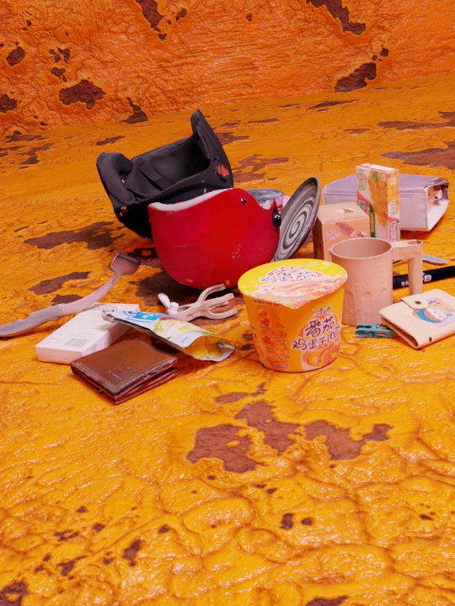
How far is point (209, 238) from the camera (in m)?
1.17
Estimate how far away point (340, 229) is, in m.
1.23
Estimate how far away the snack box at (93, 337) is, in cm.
113.4
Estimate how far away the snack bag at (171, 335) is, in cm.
106.9
